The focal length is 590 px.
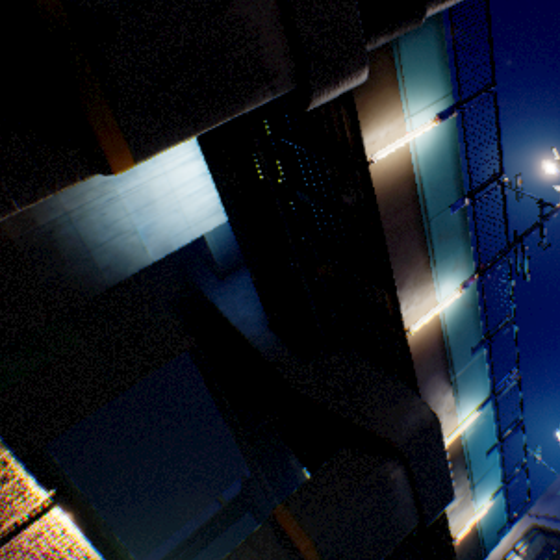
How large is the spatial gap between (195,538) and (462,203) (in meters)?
55.6

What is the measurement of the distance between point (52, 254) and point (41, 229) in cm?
91

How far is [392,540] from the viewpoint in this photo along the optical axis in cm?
1735

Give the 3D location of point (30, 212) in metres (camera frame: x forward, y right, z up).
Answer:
(17.96, -6.77, 2.13)

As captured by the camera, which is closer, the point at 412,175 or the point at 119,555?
the point at 412,175

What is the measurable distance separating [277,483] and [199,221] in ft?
106

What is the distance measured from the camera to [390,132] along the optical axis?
460 inches

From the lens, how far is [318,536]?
1543 cm

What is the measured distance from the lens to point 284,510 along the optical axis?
1607cm

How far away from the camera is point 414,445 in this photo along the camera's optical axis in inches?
626

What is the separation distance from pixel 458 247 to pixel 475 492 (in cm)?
1033

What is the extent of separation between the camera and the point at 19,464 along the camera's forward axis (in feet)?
26.0

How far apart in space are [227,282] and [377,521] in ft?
31.4

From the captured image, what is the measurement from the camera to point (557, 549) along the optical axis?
1917cm

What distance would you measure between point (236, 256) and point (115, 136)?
46.9 feet

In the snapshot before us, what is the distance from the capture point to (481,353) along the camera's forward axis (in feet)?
56.9

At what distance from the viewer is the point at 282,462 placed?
4754 cm

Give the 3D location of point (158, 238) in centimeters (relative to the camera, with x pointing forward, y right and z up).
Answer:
(2040, -377, 158)

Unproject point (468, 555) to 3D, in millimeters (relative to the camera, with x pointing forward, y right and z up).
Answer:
(22754, 7012, -9645)
